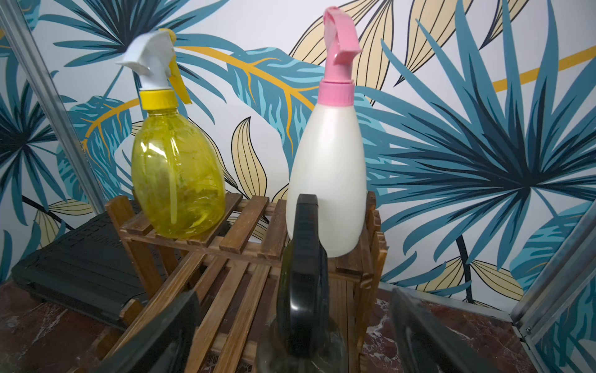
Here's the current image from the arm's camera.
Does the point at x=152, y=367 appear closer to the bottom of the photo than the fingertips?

Yes.

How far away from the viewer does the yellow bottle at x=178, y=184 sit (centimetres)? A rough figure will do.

The depth is 21cm.

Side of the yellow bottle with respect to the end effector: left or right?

Left, no doubt.

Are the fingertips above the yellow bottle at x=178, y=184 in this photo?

No.

